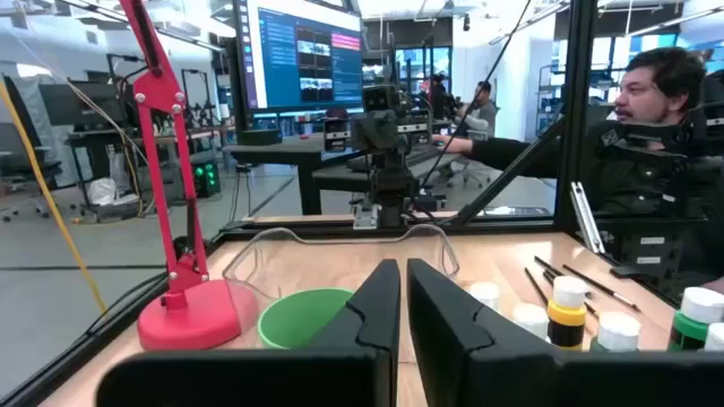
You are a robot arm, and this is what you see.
**Question:** how far left right up down to get on the green cup
Roughly is fine. Don't use digits.
**Answer:** left by seven centimetres, then down by thirteen centimetres

**Question:** Teleop check — nudging the hand 20 centimetres forward, would it still be short of the green cup?
**Answer:** no

